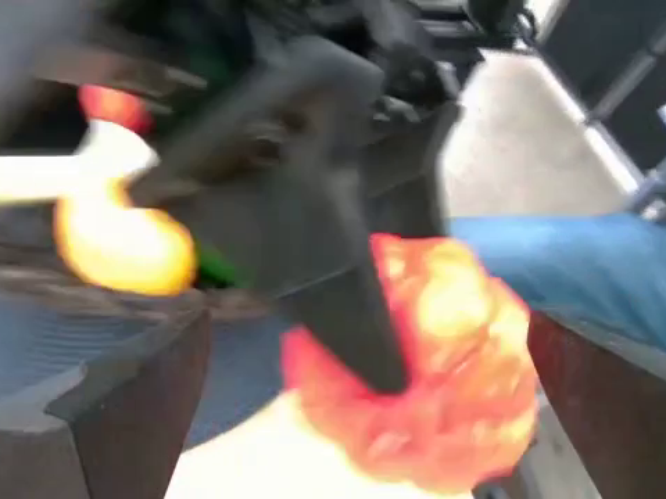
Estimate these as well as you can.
The TCP must translate sideways to align with the yellow-orange round fruit at pixel [124, 243], by 11 centimetres to the left.
Depth-wise, along the approach, the yellow-orange round fruit at pixel [124, 243] lies in front of the fingers by 12 centimetres.
